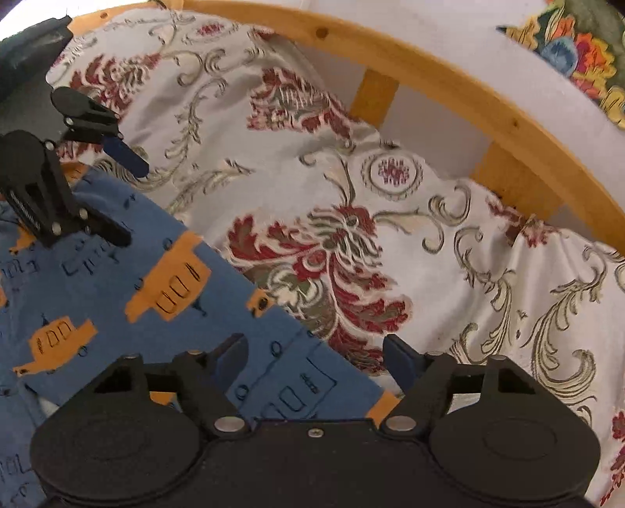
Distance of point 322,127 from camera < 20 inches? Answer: yes
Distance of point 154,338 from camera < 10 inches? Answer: yes
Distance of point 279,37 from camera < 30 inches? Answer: yes
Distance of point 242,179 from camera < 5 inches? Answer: no
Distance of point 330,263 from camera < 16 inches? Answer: yes
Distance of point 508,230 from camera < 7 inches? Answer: no
